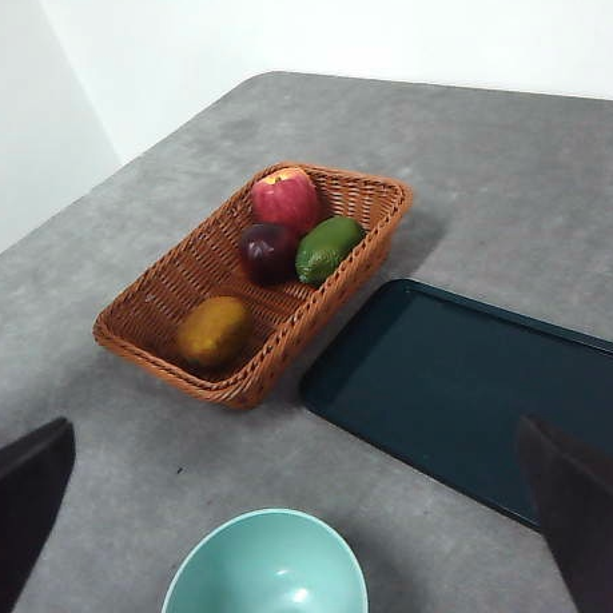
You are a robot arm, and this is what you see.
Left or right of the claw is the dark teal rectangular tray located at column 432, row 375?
right

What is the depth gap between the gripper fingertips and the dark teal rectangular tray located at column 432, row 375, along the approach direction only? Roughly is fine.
32 cm

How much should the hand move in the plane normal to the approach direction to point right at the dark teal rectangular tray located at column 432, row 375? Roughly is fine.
right by 11 cm, down by 17 cm

